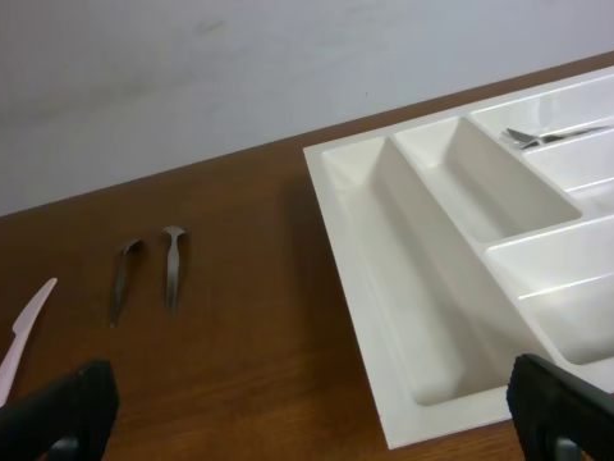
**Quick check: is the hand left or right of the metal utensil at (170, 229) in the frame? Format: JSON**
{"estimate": "right"}

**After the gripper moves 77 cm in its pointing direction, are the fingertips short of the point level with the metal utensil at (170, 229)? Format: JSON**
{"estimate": false}

